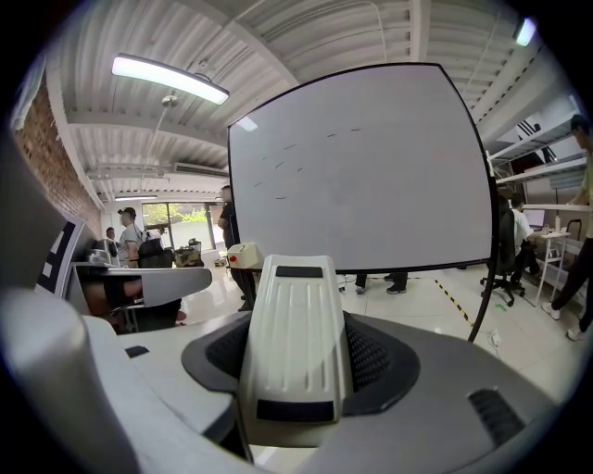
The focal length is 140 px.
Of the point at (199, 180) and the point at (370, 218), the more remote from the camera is the point at (199, 180).
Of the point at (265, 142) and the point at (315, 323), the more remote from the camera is the point at (265, 142).
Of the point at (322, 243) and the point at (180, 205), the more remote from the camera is the point at (180, 205).
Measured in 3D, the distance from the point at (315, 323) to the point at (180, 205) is 5307 mm.
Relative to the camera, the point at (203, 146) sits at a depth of 2229 mm.
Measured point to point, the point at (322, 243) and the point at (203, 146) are 3214 mm apart.
